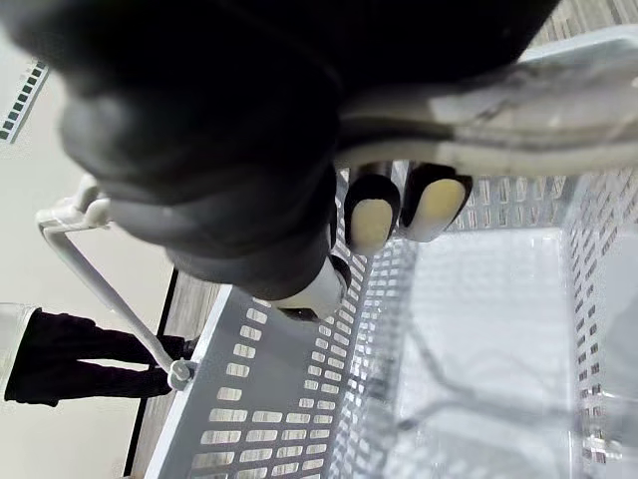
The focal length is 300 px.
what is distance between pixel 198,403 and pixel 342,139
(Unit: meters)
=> Roughly 0.188 m
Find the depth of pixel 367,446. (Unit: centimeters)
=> Roughly 30.0 cm
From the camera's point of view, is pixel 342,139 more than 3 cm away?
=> Yes
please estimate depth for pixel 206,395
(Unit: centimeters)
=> Roughly 19.3 cm
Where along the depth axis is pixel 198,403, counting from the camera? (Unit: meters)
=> Roughly 0.188 m
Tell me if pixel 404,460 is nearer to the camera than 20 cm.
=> No
